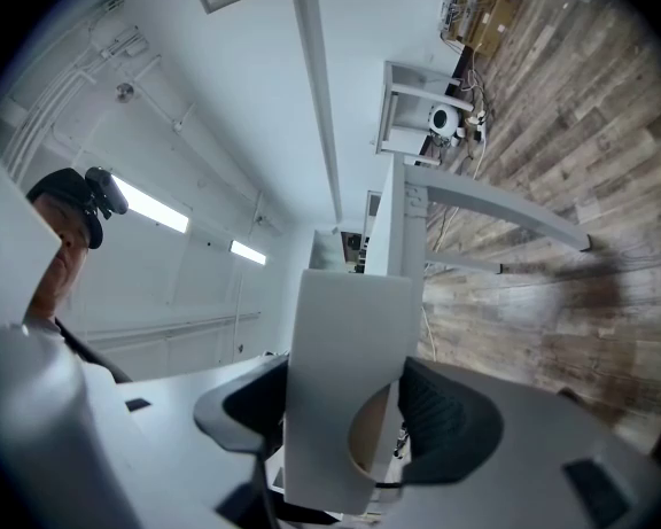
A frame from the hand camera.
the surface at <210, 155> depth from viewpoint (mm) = 2165
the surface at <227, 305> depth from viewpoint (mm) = 3447
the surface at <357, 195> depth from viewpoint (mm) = 3454
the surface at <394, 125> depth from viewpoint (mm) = 1719
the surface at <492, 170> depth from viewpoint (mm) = 758
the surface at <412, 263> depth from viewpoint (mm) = 268
